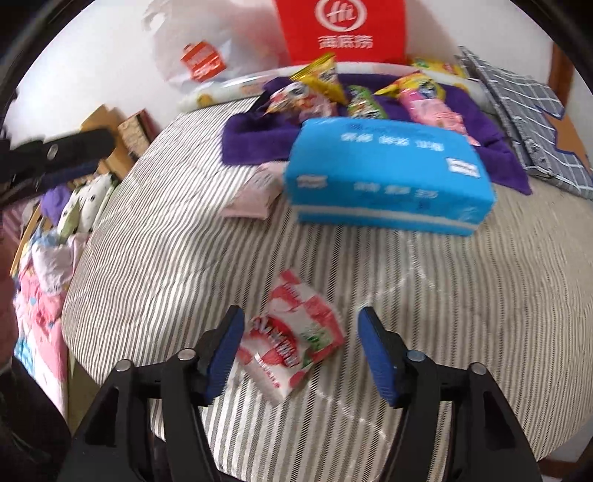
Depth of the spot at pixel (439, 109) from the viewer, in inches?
Roughly 7.6 in.

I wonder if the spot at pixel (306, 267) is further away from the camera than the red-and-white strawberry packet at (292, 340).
Yes.

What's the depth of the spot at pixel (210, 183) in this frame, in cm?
Around 25.4 cm.

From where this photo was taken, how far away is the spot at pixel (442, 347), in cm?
About 12.7 cm from the camera.

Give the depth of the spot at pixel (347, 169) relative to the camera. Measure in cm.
Close to 14.1 cm.

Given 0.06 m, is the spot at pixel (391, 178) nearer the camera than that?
No.

